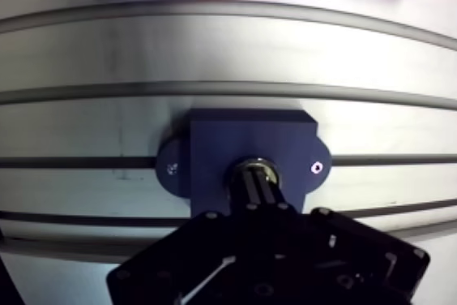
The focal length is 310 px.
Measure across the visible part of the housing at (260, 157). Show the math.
Physical size ≈ 11.7 cm
Edges: (154, 165), (330, 153)
Size in pixels = √((330 - 154)² + (165 - 153)²) = 176 px
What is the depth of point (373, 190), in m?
0.223
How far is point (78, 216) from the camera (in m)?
0.231
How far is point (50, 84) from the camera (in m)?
0.180
